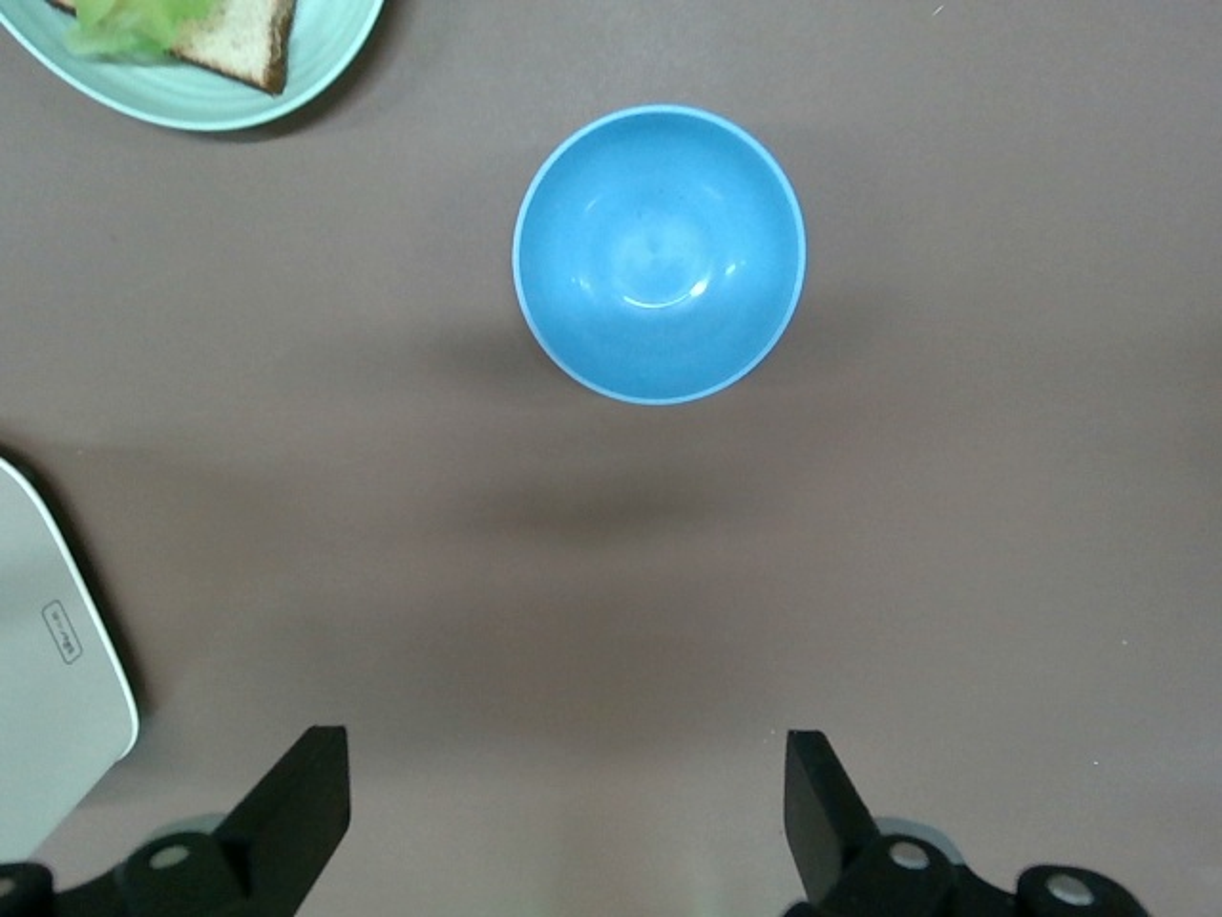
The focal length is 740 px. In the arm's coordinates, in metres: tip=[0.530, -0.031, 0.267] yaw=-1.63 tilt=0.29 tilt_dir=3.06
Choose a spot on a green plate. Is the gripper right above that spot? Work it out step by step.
Green plate: at (172, 94)
Where the gripper would land: (600, 397)
Gap right in the image ≈ -0.199 m
Gap up in the image ≈ 0.158 m
Image right, in the arm's axes = (cos(yaw), sin(yaw)) = (cos(-1.63), sin(-1.63)) = (-0.059, -0.998)
Image up, in the arm's axes = (-sin(yaw), cos(yaw)) = (0.998, -0.059)
Move = gap right × image right + gap up × image up = -0.199 × (-0.059, -0.998) + 0.158 × (0.998, -0.059) = (0.169, 0.189) m
New position = tip + move = (0.530, -0.031) + (0.169, 0.189) = (0.699, 0.158) m
Length of the move = √(0.169² + 0.189²) = 0.254 m
Lined up (within 0.02 m)? 0.254 ≥ 0.02, so no
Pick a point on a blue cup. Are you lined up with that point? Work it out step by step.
Blue cup: at (659, 237)
Where the gripper would land: (600, 397)
Gap right in the image ≈ 0.033 m
Gap up in the image ≈ 0.087 m
Image right, in the arm's axes = (cos(yaw), sin(yaw)) = (cos(-1.63), sin(-1.63)) = (-0.059, -0.998)
Image up, in the arm's axes = (-sin(yaw), cos(yaw)) = (0.998, -0.059)
Move = gap right × image right + gap up × image up = 0.033 × (-0.059, -0.998) + 0.087 × (0.998, -0.059) = (0.085, -0.038) m
New position = tip + move = (0.530, -0.031) + (0.085, -0.038) = (0.615, -0.069) m
Length of the move = √(0.085² + (-0.038)²) = 0.093 m
Lined up (within 0.02 m)? 0.093 ≥ 0.02, so no
